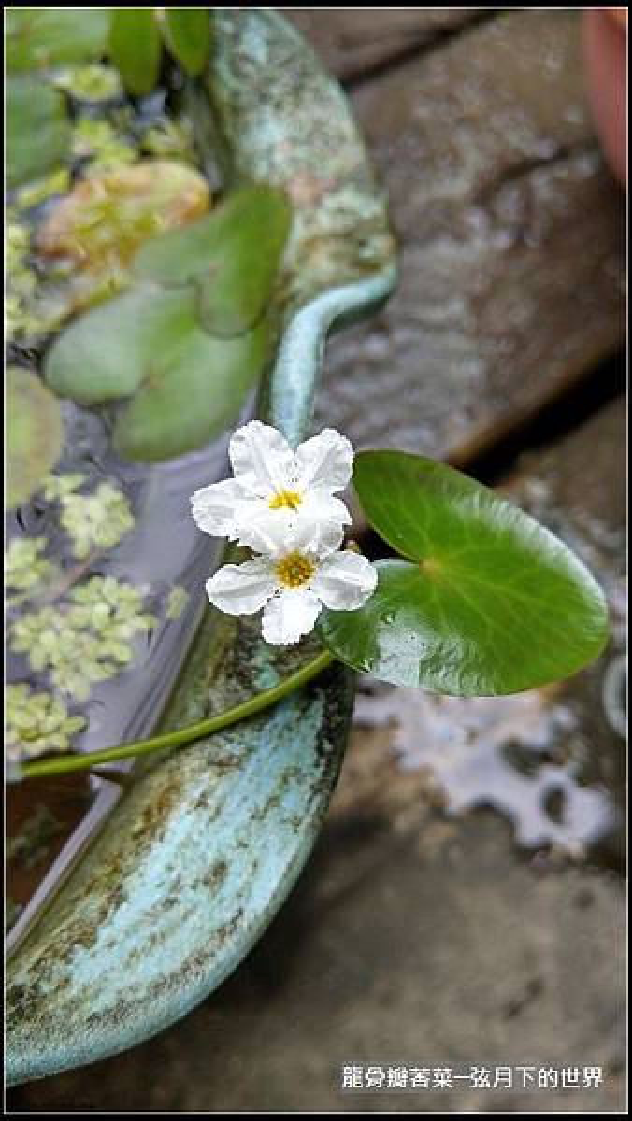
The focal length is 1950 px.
Query: Could you tell me the width of the green floating leaf at column 464, row 587?
Result: A grasp on the green floating leaf at column 464, row 587 requires a jaw opening of about 2.5cm.
Query: Depth estimate for the green floating leaf at column 464, row 587, please.
Result: The distance between the camera and the green floating leaf at column 464, row 587 comes out to 16.7cm.
Query: Figure out the length of the white flower at column 294, row 585.
Result: Tip to tip, the white flower at column 294, row 585 measures about 1.3cm.
